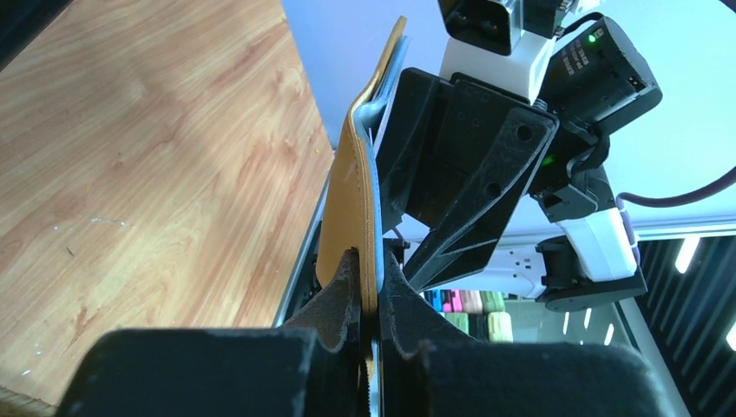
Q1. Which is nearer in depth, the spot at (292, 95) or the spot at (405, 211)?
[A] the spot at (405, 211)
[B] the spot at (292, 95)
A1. [A]

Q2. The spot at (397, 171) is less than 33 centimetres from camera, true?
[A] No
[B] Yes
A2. [B]

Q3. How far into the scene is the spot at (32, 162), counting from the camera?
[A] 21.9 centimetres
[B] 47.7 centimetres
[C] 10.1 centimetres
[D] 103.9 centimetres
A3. [A]

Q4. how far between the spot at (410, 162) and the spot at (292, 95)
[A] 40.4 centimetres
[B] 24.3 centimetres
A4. [A]

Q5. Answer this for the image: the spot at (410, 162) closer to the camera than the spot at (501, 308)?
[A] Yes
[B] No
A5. [A]

